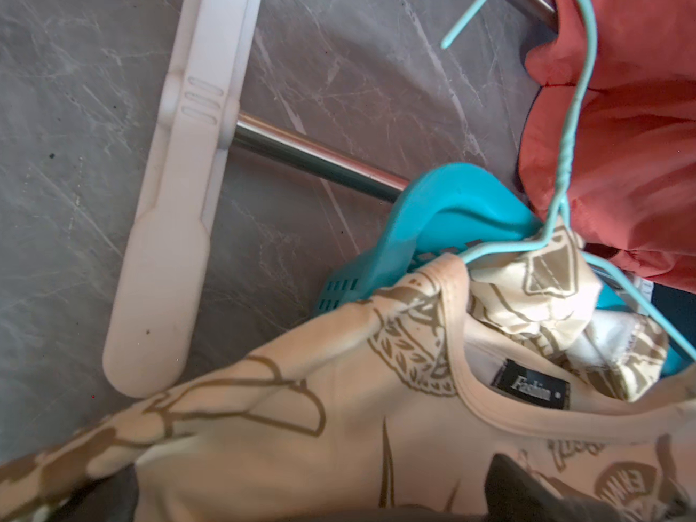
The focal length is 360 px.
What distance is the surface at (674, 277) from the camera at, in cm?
Approx. 31.7 cm
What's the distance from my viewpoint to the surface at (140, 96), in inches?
Approx. 6.8 in
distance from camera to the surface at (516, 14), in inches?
Approx. 12.4 in
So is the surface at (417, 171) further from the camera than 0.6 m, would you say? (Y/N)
N
